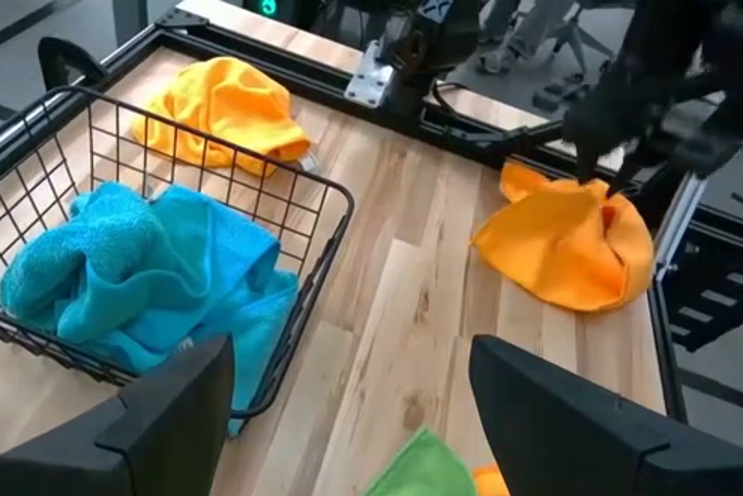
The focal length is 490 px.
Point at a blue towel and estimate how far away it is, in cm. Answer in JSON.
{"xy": [147, 278], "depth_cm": 34.6}
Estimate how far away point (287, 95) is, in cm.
63.6
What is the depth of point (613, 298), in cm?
52.9
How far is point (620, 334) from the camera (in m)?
0.546
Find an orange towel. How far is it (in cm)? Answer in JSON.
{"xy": [574, 248], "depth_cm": 53.0}
